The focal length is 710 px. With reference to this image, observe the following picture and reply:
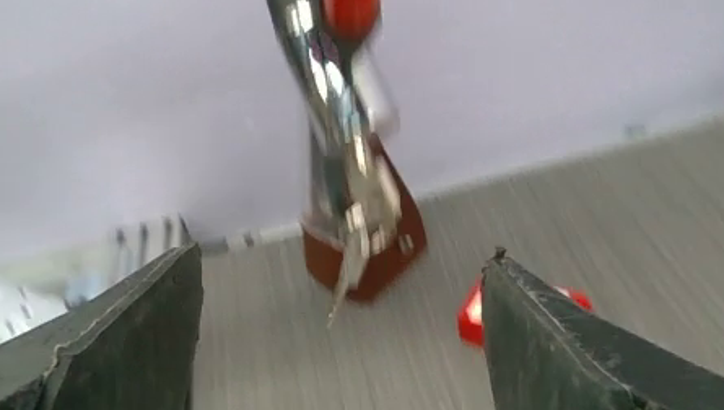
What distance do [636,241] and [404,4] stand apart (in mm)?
337

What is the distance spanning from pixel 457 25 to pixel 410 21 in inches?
2.12

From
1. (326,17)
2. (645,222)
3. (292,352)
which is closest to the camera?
(326,17)

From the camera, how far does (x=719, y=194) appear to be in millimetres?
723

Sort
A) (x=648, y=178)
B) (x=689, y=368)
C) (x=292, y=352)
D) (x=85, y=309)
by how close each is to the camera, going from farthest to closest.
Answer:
1. (x=648, y=178)
2. (x=292, y=352)
3. (x=85, y=309)
4. (x=689, y=368)

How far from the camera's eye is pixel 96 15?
68.9cm

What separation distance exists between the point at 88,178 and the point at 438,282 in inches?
16.41

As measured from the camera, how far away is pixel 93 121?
0.759m

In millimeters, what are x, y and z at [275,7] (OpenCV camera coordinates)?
(-26, -58, 206)

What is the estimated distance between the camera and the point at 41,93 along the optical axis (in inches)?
28.68

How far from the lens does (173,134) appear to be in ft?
2.576

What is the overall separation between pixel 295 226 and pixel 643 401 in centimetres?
75.4

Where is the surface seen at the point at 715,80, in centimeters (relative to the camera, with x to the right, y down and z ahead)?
(43.6, -15.4, 86.9)

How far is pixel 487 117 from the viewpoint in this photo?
2.774 ft

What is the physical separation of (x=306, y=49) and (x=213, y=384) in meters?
0.520

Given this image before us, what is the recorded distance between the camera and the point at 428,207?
0.789 m

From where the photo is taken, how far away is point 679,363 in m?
0.087

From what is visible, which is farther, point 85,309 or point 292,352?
point 292,352

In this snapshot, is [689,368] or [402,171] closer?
[689,368]

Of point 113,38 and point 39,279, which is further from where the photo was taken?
point 39,279

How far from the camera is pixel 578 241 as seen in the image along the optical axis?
709 mm

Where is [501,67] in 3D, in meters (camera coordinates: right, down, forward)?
(0.160, -0.158, 0.807)

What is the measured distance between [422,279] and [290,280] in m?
0.139
